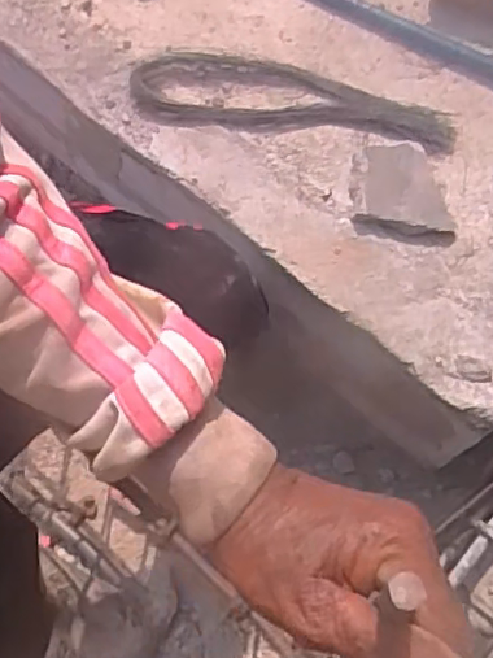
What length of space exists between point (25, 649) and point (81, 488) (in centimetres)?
56.1

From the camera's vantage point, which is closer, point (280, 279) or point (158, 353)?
point (158, 353)

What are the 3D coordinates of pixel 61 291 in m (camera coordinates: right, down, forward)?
(-0.081, -0.017, 0.322)

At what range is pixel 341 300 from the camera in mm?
907

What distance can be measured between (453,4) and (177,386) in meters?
0.907

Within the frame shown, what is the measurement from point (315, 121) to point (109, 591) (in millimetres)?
793

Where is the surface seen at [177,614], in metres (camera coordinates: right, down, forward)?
(-0.111, 0.446, 1.222)

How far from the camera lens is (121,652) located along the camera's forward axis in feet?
3.913

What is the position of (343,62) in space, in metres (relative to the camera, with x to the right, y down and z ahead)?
(0.136, -0.373, 1.018)

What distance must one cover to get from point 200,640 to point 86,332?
100.8 centimetres

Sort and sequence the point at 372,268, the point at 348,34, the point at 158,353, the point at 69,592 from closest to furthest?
1. the point at 158,353
2. the point at 372,268
3. the point at 348,34
4. the point at 69,592

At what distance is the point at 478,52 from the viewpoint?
1.031 m

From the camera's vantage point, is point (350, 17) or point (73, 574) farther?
point (73, 574)

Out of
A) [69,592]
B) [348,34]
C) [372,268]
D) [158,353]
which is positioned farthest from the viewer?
[69,592]

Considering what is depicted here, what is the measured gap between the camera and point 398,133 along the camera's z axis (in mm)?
969

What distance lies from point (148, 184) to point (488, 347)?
56.2 centimetres

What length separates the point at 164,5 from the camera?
1036 millimetres

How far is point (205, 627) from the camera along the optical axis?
121.8 cm

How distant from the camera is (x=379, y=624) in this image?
1.000 feet

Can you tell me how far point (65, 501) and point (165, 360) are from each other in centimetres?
102.0

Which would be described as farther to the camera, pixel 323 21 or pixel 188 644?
pixel 188 644

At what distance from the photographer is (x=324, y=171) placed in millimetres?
964

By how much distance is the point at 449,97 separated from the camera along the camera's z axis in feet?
3.259
